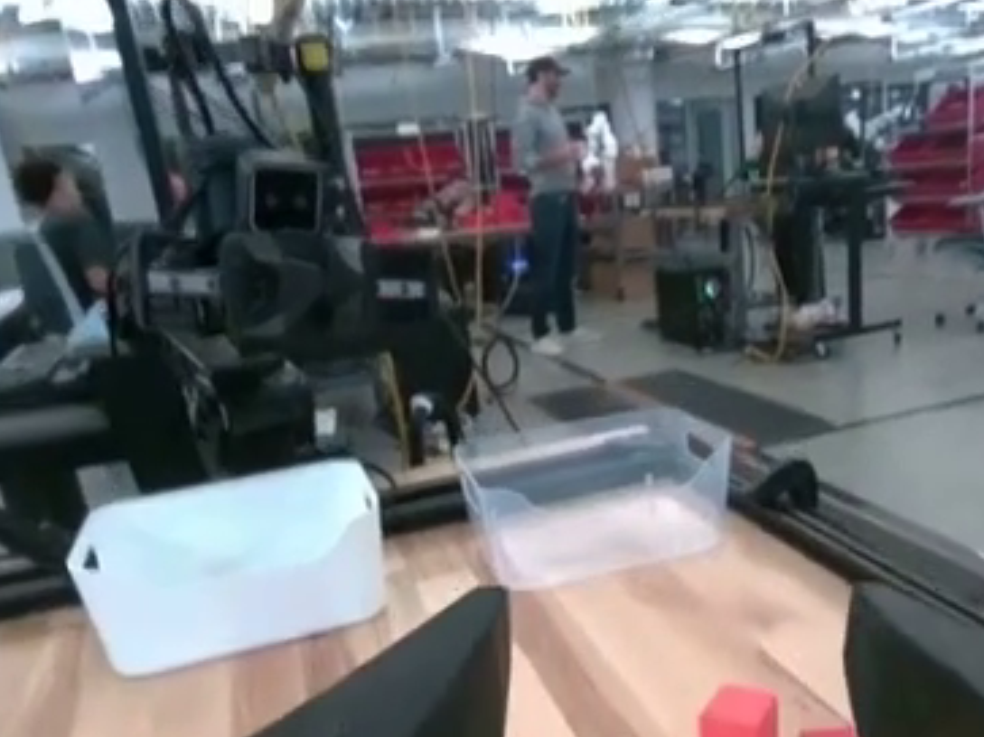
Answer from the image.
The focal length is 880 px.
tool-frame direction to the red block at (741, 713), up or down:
down
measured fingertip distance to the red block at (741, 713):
33.7 cm
